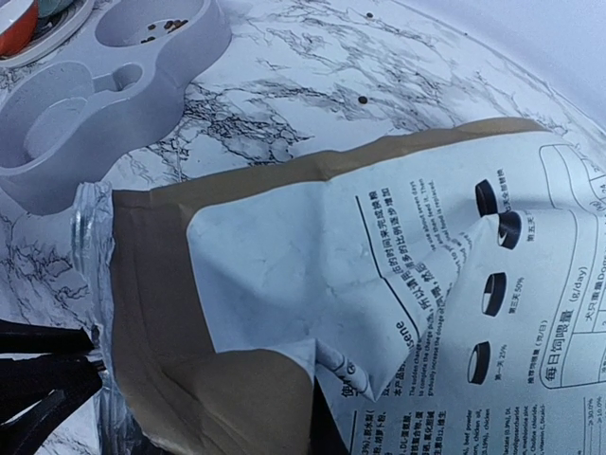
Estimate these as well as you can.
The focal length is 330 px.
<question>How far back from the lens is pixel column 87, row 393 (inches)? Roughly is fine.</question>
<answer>~4 inches</answer>
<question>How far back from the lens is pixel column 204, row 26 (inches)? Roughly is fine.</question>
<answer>~11 inches</answer>
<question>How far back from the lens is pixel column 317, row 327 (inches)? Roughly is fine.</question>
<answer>~4 inches</answer>
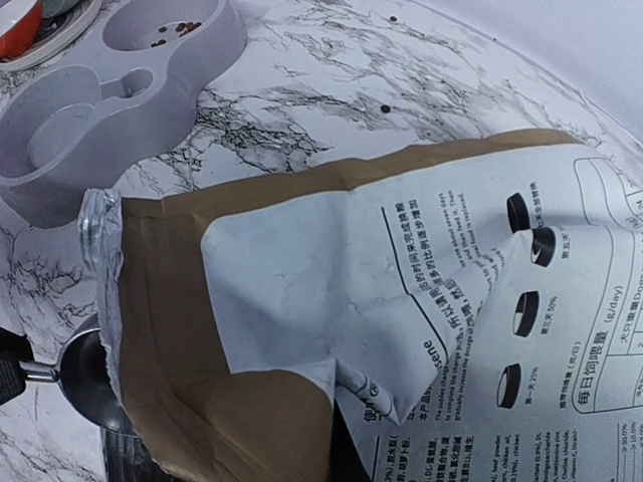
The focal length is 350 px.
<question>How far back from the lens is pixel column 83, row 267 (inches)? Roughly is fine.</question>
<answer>~9 inches</answer>
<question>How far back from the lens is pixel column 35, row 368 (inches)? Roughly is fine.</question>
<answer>~4 inches</answer>
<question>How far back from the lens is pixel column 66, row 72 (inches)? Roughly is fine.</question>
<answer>~10 inches</answer>
